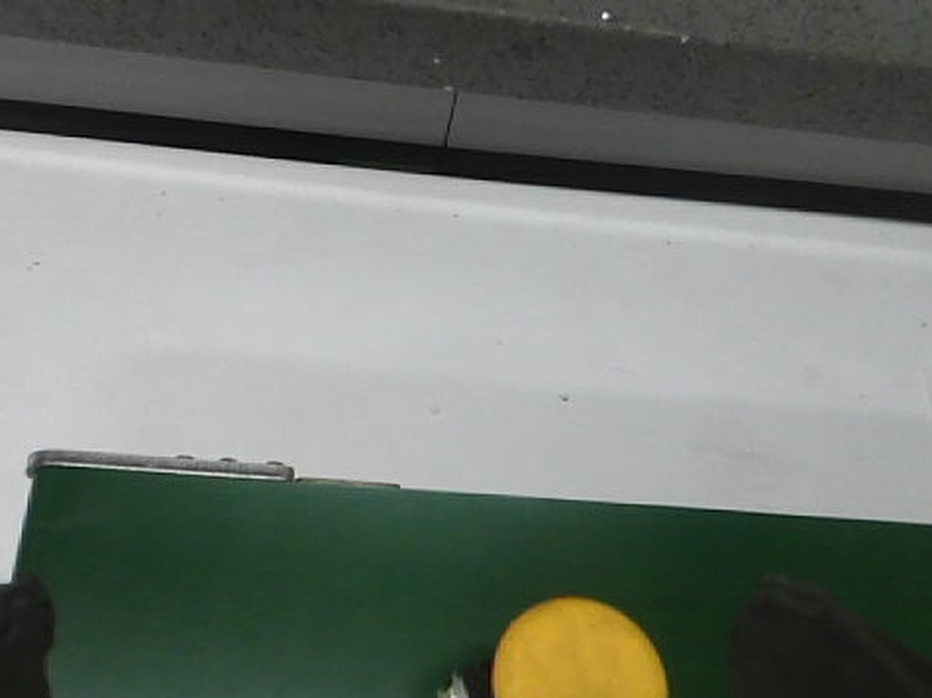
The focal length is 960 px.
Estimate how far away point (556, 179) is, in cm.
43.9
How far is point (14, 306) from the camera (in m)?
0.381
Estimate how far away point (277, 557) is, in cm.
28.1
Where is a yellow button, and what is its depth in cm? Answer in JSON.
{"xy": [577, 667], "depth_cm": 23.0}
